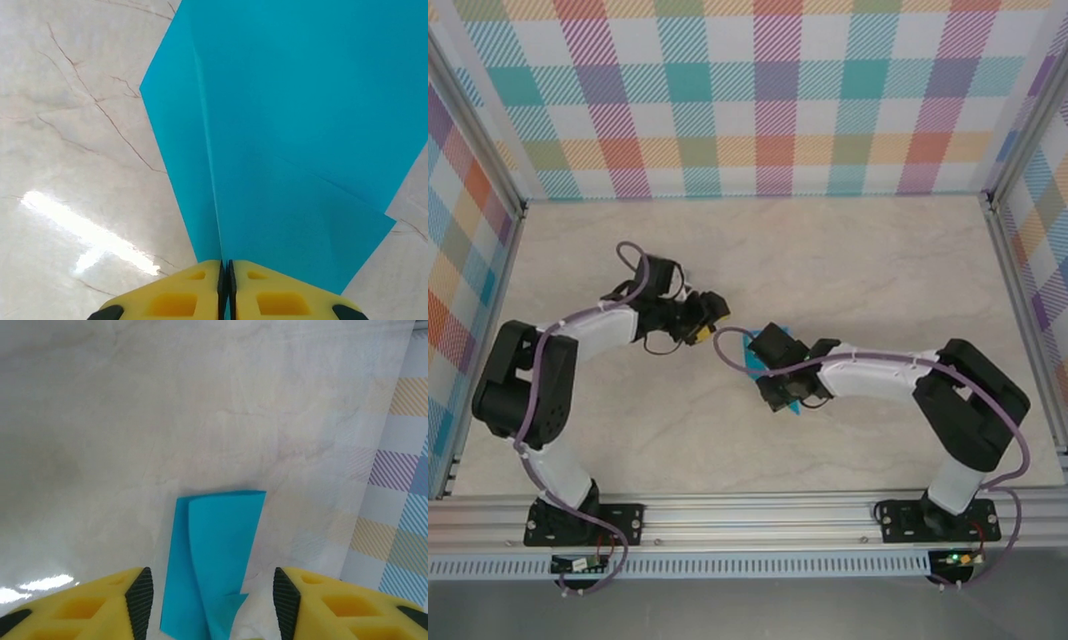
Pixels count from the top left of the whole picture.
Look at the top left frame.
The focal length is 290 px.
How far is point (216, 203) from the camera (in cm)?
10.1
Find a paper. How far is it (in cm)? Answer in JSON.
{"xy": [300, 121], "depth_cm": 9.7}
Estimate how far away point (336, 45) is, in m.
0.10
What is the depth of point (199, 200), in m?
0.10
